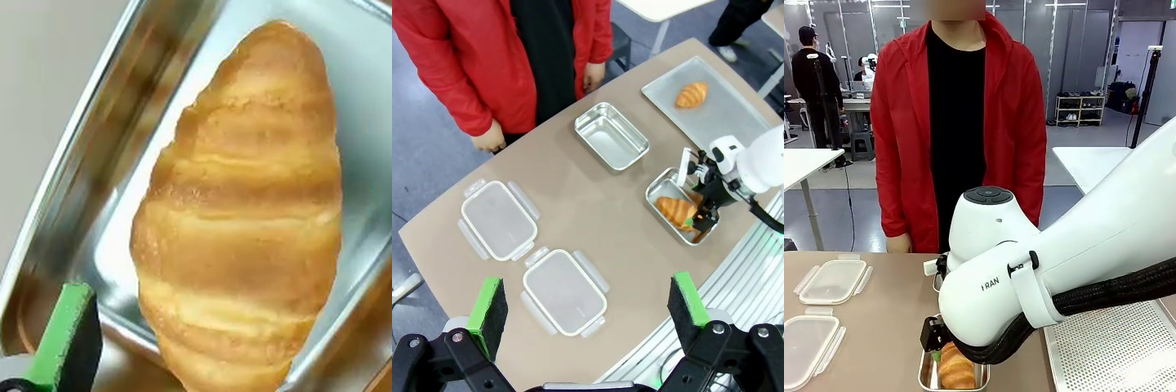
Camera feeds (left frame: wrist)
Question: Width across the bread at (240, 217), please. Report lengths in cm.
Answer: I'd put it at 6.3 centimetres.

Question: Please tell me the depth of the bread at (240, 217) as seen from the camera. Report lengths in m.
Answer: The camera is 0.159 metres from the bread at (240, 217).

